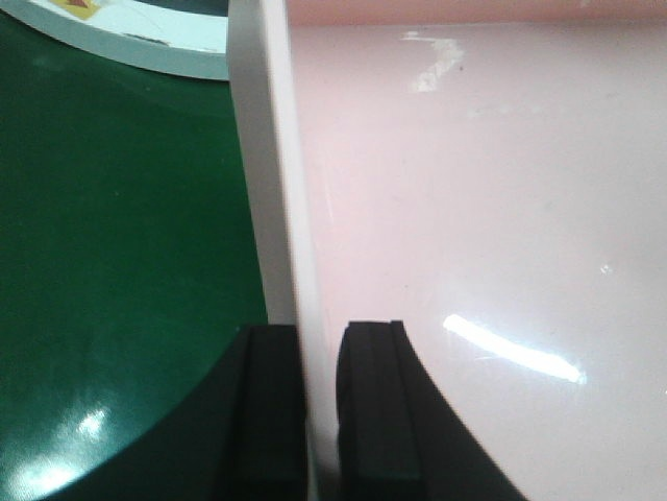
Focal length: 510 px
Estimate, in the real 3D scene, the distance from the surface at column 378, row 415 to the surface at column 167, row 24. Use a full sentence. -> As the crow flies, the surface at column 378, row 415 to the surface at column 167, row 24 is 40.3 centimetres.
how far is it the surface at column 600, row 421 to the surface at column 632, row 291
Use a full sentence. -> distance from the surface at column 600, row 421 to the surface at column 632, row 291 is roughly 5.8 centimetres
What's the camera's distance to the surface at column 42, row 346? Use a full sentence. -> The camera is separated from the surface at column 42, row 346 by 31.1 centimetres.
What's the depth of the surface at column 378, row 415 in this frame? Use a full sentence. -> From the viewpoint of this photo, the surface at column 378, row 415 is 8.0 centimetres away.
